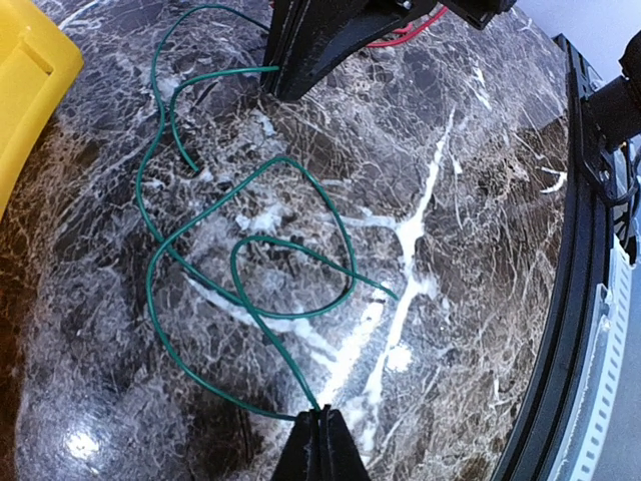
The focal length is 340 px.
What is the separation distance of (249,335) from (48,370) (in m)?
0.080

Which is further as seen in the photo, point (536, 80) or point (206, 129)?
point (536, 80)

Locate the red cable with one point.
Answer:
(416, 33)

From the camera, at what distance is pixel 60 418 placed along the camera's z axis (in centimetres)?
9.0

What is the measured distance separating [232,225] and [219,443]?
0.083 metres

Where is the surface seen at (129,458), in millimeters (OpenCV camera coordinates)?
(-66, 78, 95)

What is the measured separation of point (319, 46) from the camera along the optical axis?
0.361 feet

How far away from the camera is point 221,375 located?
0.377 ft

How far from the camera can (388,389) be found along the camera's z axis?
132mm

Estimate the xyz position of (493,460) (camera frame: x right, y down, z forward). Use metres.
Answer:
(0.095, 0.114, 0.138)

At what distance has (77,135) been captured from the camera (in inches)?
4.71

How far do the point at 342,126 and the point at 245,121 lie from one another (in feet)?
0.154

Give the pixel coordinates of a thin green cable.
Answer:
[250, 251]

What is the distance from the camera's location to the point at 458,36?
23.0 cm

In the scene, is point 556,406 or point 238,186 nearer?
point 238,186

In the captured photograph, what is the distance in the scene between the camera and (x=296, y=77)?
0.400ft

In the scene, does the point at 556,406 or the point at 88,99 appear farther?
the point at 556,406

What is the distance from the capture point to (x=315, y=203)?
145 millimetres

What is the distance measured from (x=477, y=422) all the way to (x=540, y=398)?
0.183ft
